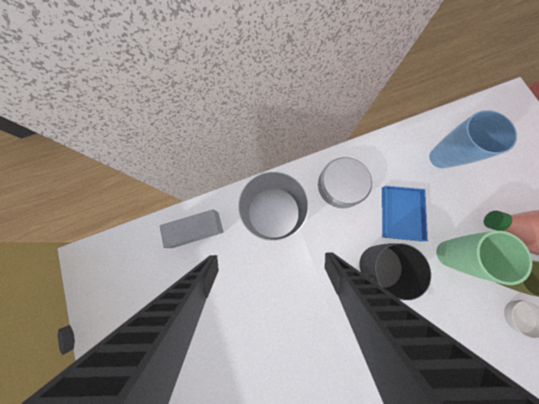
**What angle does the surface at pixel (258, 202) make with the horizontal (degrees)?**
1

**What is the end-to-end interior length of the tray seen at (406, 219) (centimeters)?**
8.5

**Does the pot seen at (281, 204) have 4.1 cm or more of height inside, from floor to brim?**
yes

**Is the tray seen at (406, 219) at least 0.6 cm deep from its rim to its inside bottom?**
yes

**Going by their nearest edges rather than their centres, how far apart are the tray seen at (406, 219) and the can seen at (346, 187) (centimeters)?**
3.0

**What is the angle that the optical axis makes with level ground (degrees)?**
78

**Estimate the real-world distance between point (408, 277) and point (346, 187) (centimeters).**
16.8

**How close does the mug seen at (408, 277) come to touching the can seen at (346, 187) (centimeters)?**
7.1

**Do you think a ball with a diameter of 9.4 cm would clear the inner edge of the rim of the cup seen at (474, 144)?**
no

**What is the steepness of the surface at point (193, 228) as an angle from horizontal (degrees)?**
0

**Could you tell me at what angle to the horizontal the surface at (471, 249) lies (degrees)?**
87

